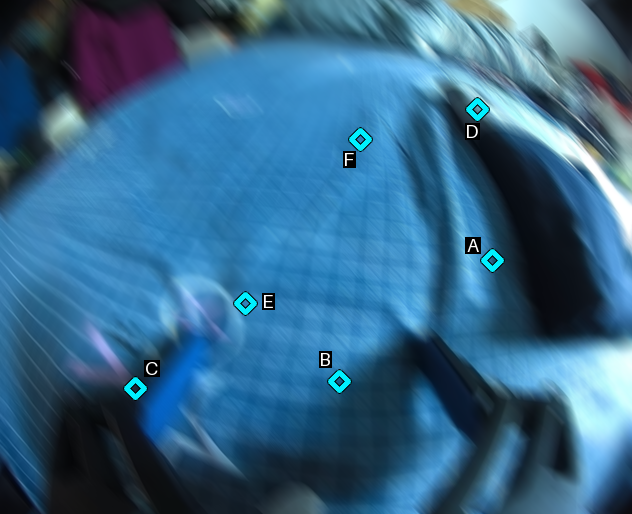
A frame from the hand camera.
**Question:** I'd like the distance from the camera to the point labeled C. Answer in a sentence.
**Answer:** The depth is 6.0 centimetres.

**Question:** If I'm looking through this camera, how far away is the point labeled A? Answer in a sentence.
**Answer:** I'd say 13.2 centimetres.

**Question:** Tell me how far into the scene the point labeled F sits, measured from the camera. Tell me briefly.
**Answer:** 19.9 centimetres from the camera.

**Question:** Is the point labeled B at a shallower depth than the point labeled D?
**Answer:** yes

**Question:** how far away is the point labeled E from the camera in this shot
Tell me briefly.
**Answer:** Around 11.8 centimetres.

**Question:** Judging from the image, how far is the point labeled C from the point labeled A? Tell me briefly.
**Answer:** Best guess: 19.4 centimetres.

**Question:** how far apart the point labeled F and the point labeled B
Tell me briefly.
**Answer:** Roughly 18.8 centimetres in a straight line.

